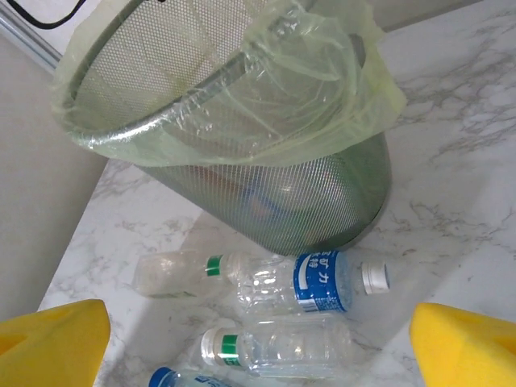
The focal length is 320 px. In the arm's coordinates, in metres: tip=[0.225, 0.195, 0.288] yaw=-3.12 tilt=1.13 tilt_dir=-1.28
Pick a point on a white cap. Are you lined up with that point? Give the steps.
White cap: at (375, 276)
Going straight down, the gripper lands: below the image
Gap right in the image ≈ -0.001 m
Gap up in the image ≈ 0.093 m
Image right, in the arm's axes = (cos(yaw), sin(yaw)) = (cos(-3.12), sin(-3.12)) = (-1.000, -0.022)
Image up, in the arm's axes = (-sin(yaw), cos(yaw)) = (0.022, -1.000)
Move = gap right * image right + gap up * image up = -0.001 * (-1.000, -0.022) + 0.093 * (0.022, -1.000) = (0.003, -0.093) m
New position = tip + move = (0.225, 0.195) + (0.003, -0.093) = (0.228, 0.102) m
Distance to move = sqrt(0.003^2 + (-0.093)^2) = 0.093 m
Lined up (within 0.02 m)? 0.093 >= 0.02, so no
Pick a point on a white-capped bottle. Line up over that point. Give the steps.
White-capped bottle: at (296, 346)
Going straight down, the gripper lands: below the image
Gap right in the image ≈ -0.086 m
Gap up in the image ≈ 0.037 m
Image right, in the arm's axes = (cos(yaw), sin(yaw)) = (cos(-3.12), sin(-3.12)) = (-1.000, -0.022)
Image up, in the arm's axes = (-sin(yaw), cos(yaw)) = (0.022, -1.000)
Move = gap right * image right + gap up * image up = -0.086 * (-1.000, -0.022) + 0.037 * (0.022, -1.000) = (0.087, -0.035) m
New position = tip + move = (0.225, 0.195) + (0.087, -0.035) = (0.312, 0.160) m
Distance to move = sqrt(0.087^2 + (-0.035)^2) = 0.094 m
Lined up already (within 0.02 m)? 0.094 >= 0.02, so no
